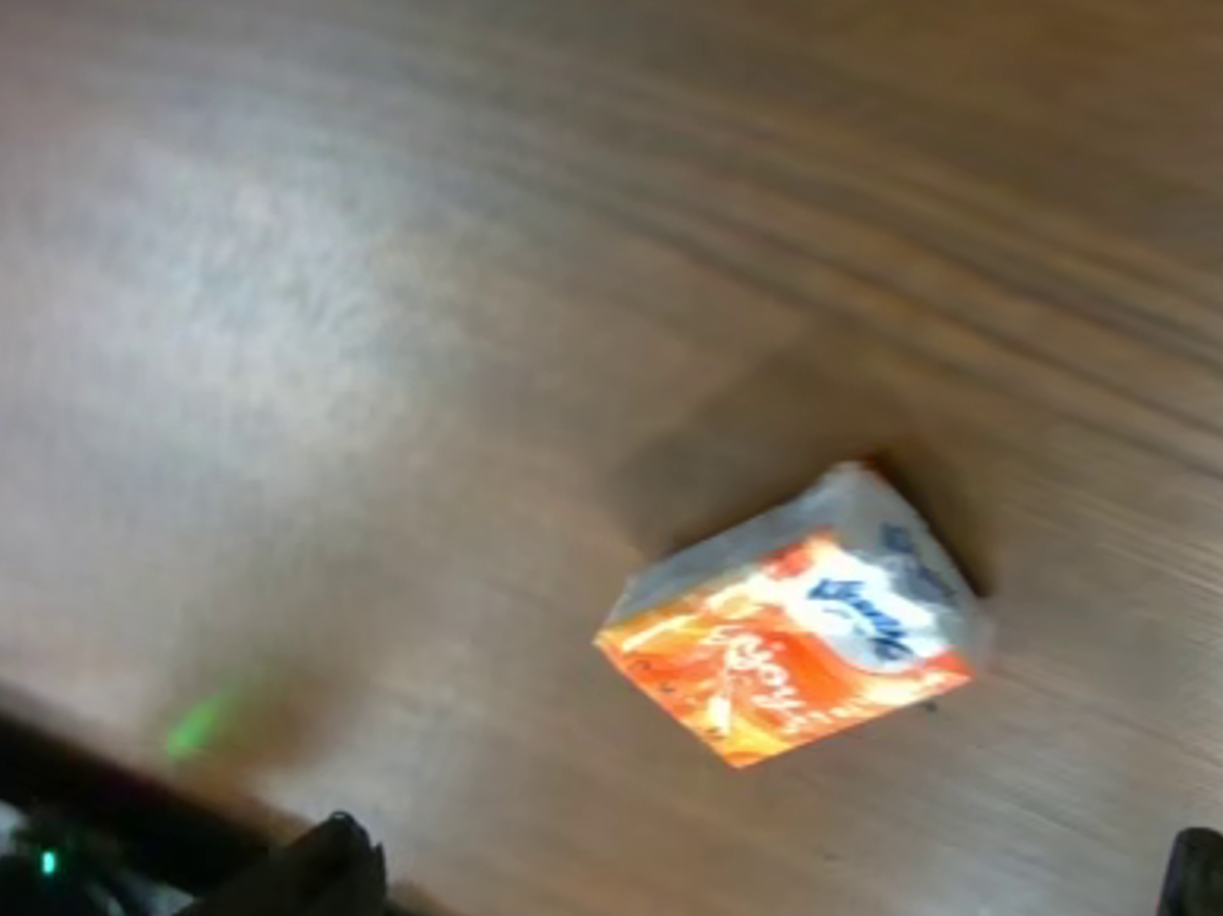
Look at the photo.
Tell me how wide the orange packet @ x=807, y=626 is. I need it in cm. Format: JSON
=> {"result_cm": 5.1}
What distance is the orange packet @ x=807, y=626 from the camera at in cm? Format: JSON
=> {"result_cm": 21.4}
